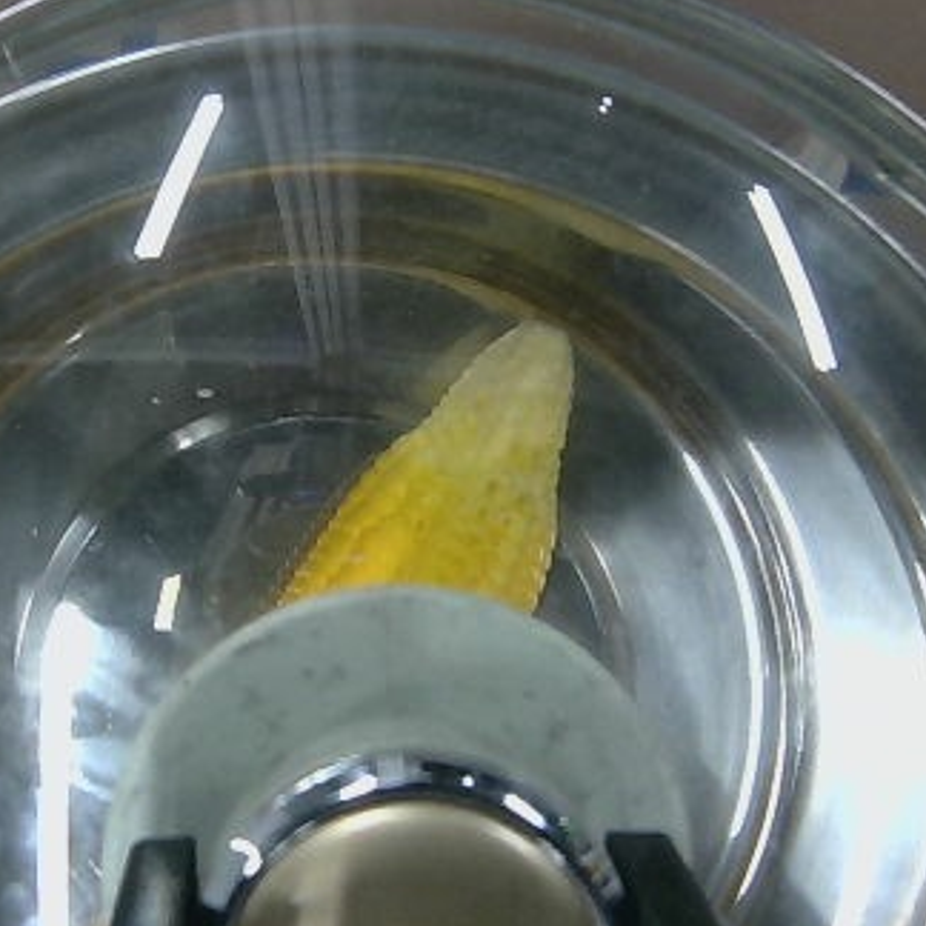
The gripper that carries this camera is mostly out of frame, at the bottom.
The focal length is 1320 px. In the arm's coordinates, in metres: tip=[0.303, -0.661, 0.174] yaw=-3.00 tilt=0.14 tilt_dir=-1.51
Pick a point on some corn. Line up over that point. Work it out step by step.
Corn: at (455, 501)
Where the gripper would land: (401, 916)
Error right in the image ≈ 0.017 m
Error up in the image ≈ 0.048 m
Image right, in the arm's axes = (cos(yaw), sin(yaw)) = (cos(-3.00), sin(-3.00)) = (-0.990, -0.141)
Image up, in the arm's axes = (-sin(yaw), cos(yaw)) = (0.141, -0.990)
Move = error right * image right + error up * image up = 0.017 * (-0.990, -0.141) + 0.048 * (0.141, -0.990) = (-0.010, -0.050) m
Goal = tip + move = (0.303, -0.661) + (-0.010, -0.050) = (0.293, -0.711) m
Length of the move = sqrt((-0.010)^2 + (-0.050)^2) = 0.051 m
Already lined up (within 0.02 m)? 0.051 >= 0.02, so no
